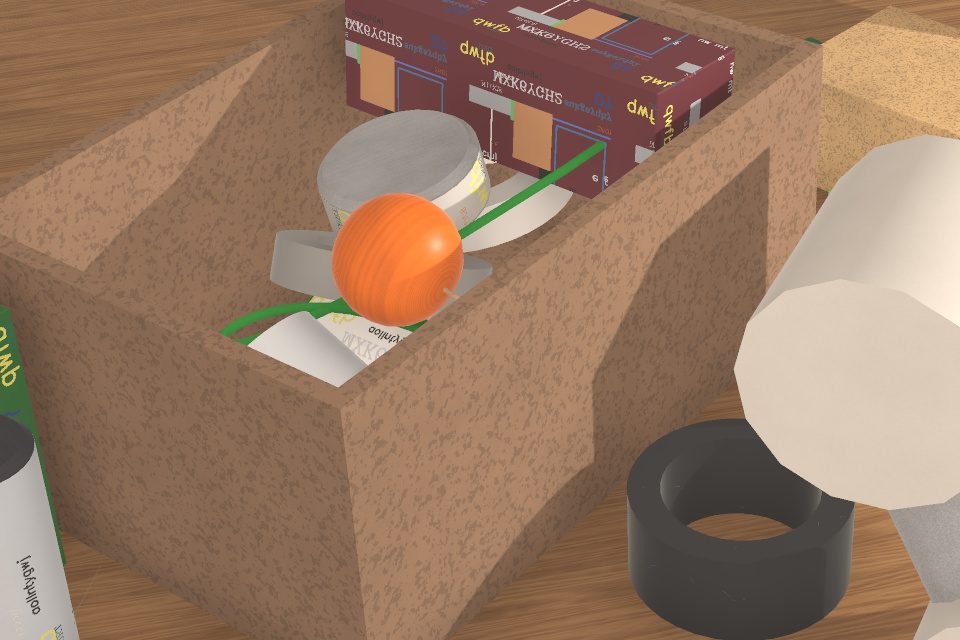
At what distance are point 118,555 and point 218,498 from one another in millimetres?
113

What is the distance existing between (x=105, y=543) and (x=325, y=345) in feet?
0.530

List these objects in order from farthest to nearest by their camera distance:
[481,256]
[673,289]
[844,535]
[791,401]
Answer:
[481,256], [673,289], [844,535], [791,401]

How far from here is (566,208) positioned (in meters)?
1.241

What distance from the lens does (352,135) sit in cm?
106.3

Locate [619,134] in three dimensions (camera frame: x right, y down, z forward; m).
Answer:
(0.070, -0.093, 1.033)

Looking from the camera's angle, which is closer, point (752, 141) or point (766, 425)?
point (766, 425)

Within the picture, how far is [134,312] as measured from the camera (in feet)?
2.963

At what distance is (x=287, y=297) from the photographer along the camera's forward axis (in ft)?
3.911

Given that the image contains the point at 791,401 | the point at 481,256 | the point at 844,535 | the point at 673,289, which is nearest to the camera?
the point at 791,401

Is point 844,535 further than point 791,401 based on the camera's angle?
Yes

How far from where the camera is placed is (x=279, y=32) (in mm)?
1120

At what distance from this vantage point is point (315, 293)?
1032mm

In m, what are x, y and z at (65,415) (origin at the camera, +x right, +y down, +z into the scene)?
(-0.199, 0.046, 0.986)

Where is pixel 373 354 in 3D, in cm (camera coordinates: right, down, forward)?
(-5.5, 1.8, 105.7)

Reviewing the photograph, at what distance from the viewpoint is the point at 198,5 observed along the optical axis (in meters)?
1.543

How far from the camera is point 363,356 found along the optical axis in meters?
1.060

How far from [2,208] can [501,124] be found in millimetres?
263

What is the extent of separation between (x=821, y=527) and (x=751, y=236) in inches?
7.64

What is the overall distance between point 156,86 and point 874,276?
87.1cm

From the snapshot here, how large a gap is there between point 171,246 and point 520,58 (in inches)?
8.41

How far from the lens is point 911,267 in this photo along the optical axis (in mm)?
661

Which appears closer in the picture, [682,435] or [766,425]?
[766,425]
